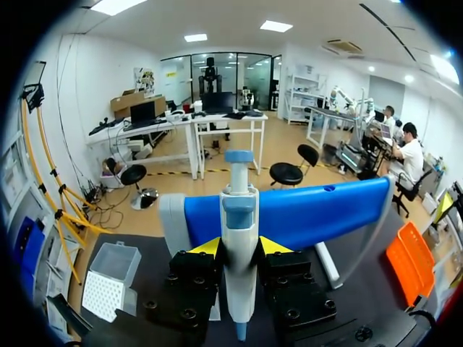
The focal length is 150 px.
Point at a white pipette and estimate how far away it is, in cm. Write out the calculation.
Position in the image: (239, 238)
Edges: (223, 245), (257, 245)
Apparent size = 257 - 223 = 34 px
Real size ≈ 2.2 cm
Depth = focal length * real size / apparent size = 150 * 2.2 / 34 = 9.7 cm
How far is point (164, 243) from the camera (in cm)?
35.4
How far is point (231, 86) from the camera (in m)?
4.642
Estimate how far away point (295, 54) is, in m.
3.055
